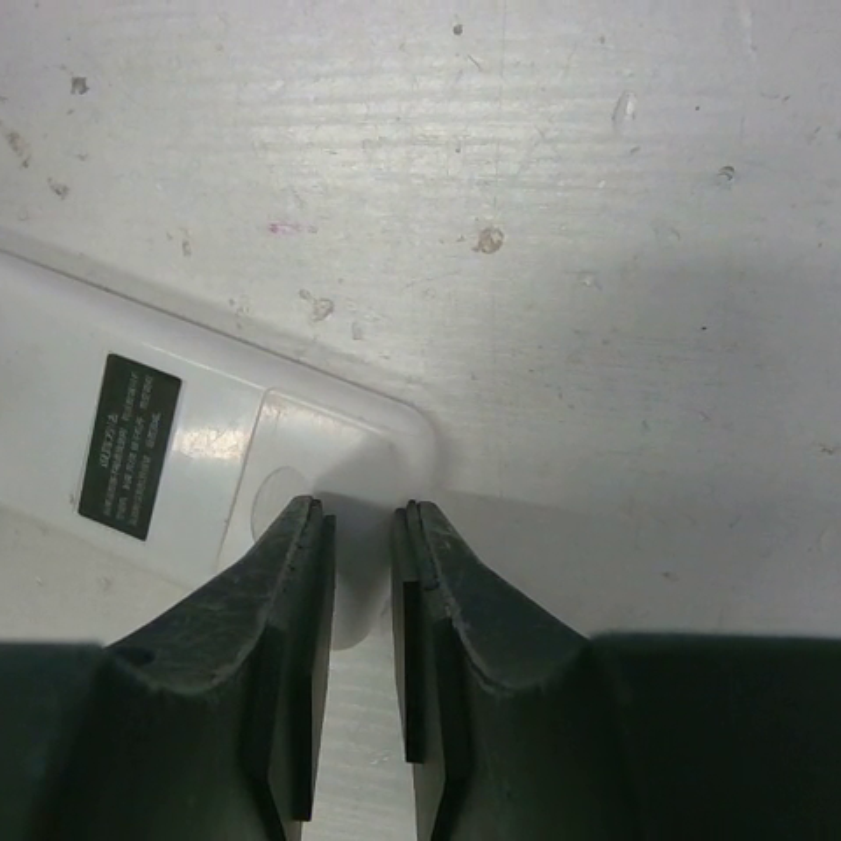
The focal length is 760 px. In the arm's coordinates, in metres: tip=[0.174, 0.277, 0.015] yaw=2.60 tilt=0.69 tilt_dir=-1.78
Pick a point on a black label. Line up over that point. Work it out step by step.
Black label: pixel (137, 395)
Spot straight below the gripper: (362, 510)
Gap right in the image ≈ -0.046 m
Gap up in the image ≈ 0.022 m
Image right, in the arm's axes = (cos(yaw), sin(yaw)) = (cos(2.60), sin(2.60)) = (-0.857, 0.516)
Image up, in the arm's axes = (-sin(yaw), cos(yaw)) = (-0.516, -0.857)
Move = gap right * image right + gap up * image up = -0.046 * (-0.857, 0.516) + 0.022 * (-0.516, -0.857) = (0.028, -0.043) m
Target = tip + move = (0.174, 0.277) + (0.028, -0.043) = (0.202, 0.234) m
Distance to move = sqrt(0.028^2 + (-0.043)^2) = 0.051 m
Lined up already (within 0.02 m)? 0.051 >= 0.02, so no
